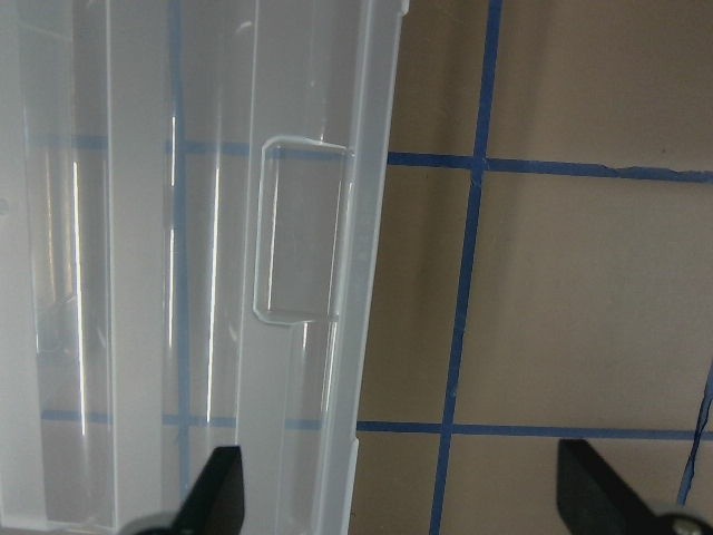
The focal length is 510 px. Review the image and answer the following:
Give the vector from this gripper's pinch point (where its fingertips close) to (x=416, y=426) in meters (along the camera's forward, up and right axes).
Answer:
(0.310, -0.088, 0.037)

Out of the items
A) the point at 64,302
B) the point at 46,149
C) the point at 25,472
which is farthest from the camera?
the point at 25,472

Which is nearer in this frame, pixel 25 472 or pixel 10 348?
pixel 10 348

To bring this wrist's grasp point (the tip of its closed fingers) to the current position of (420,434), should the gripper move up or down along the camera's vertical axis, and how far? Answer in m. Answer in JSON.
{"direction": "down", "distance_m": 0.096}

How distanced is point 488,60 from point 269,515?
445 millimetres

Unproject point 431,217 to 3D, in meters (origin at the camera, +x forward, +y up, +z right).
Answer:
(0.422, 0.038, 0.056)

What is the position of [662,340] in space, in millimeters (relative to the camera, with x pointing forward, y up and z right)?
(456, -68, 265)

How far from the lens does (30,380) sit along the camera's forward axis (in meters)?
0.441

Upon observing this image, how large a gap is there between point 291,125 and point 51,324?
0.261m

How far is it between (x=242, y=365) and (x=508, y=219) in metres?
0.258

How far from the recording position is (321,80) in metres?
0.392

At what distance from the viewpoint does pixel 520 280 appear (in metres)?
0.438

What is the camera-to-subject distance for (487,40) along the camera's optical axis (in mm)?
390

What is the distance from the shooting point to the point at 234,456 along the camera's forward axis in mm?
137

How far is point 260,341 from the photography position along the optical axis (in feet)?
1.455

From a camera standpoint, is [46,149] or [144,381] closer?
[46,149]

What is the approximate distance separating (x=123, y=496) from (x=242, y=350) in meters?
0.186

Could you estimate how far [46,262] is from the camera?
0.417 m

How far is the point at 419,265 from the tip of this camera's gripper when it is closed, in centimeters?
28.1

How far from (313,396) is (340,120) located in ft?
0.780

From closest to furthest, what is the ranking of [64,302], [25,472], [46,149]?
1. [46,149]
2. [64,302]
3. [25,472]

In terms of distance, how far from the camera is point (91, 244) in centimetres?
41.6

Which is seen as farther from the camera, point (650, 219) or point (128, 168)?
point (650, 219)

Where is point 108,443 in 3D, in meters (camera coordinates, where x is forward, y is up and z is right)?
(0.460, -0.161, -0.228)

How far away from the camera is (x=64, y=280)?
0.421 m

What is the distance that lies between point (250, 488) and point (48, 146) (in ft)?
1.117

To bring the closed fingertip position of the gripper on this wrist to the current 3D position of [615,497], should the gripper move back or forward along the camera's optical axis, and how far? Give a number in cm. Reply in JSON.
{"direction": "back", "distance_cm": 4.5}
